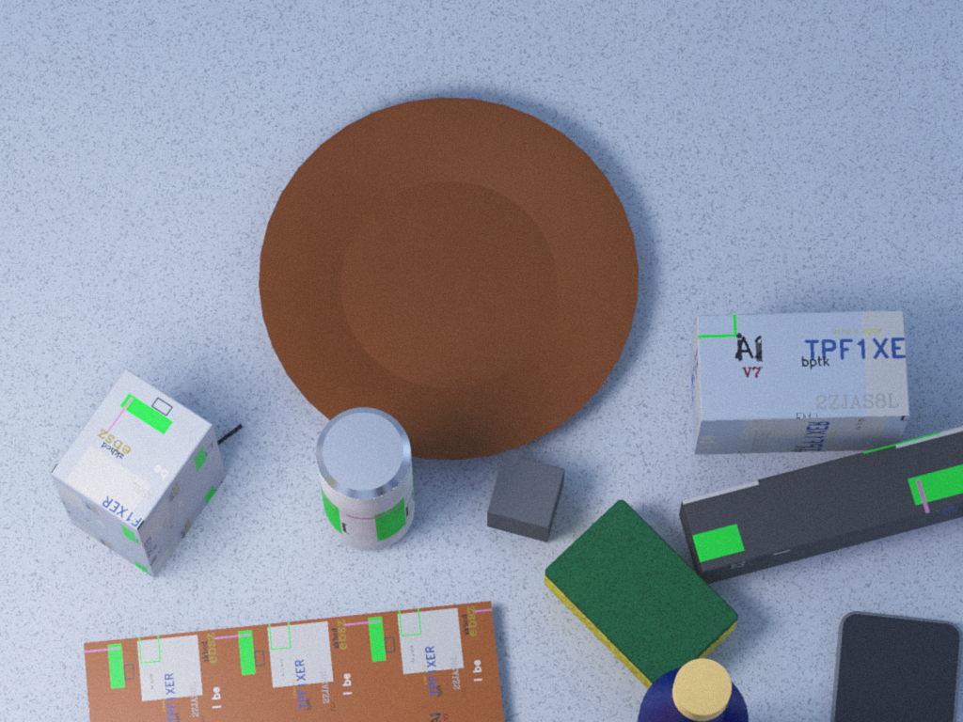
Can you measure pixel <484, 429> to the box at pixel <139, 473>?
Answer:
0.2m
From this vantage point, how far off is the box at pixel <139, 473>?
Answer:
2.2m
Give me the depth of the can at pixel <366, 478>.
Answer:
2.2m
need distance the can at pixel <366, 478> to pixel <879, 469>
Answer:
0.3m
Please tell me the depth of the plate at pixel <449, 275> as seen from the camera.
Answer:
2.3m
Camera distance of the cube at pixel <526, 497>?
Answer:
2.3m
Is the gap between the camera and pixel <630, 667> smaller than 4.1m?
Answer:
Yes
